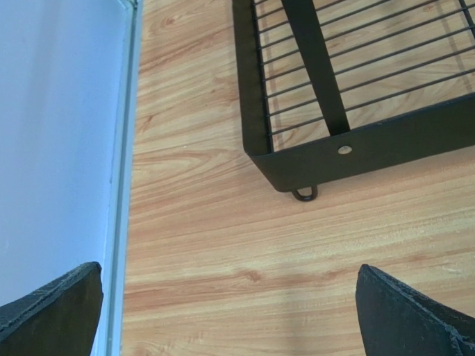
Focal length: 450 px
Operator: How far should the end effector advance along its axis to be level with the dish rack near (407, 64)? In cm, please.
Robot: About 23.0 centimetres
Operator: In image terms, is the dish rack left of the end effector? Answer yes or no.
Robot: No
